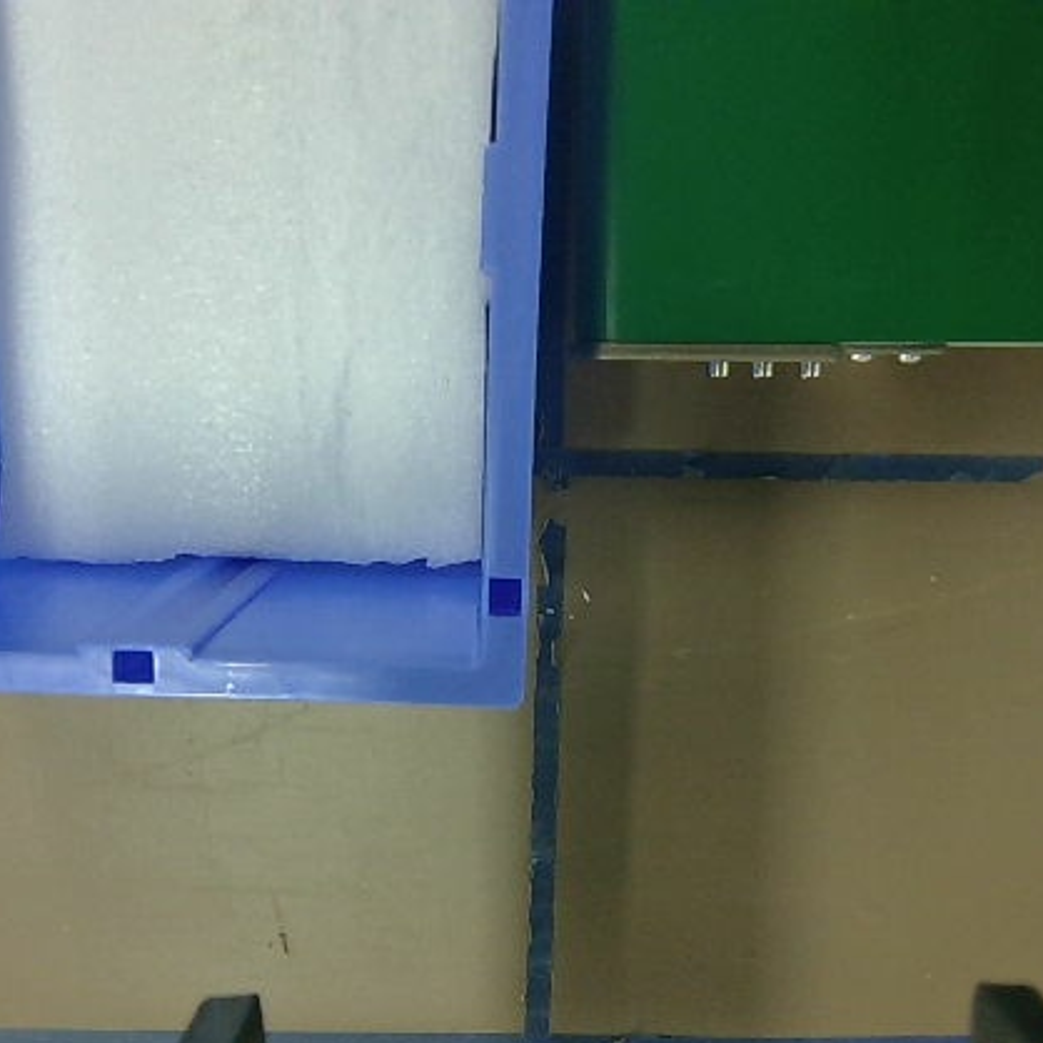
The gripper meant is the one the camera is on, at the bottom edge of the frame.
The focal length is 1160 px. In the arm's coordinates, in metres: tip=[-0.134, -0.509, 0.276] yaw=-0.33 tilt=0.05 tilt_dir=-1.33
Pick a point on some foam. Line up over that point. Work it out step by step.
Foam: at (230, 188)
Where the gripper would land: (536, 640)
Error right in the picture ≈ -0.098 m
Error up in the picture ≈ 0.159 m
Picture right, in the arm's axes = (cos(yaw), sin(yaw)) = (cos(-0.33), sin(-0.33)) = (0.946, -0.324)
Picture up, in the arm's axes = (-sin(yaw), cos(yaw)) = (0.324, 0.946)
Move = error right × picture right + error up × picture up = -0.098 × (0.946, -0.324) + 0.159 × (0.324, 0.946) = (-0.041, 0.182) m
Goal = tip + move = (-0.134, -0.509) + (-0.041, 0.182) = (-0.175, -0.327) m
Length of the move = √((-0.041)² + 0.182²) = 0.187 m
Lined up already (within 0.02 m)? 0.187 ≥ 0.02, so no
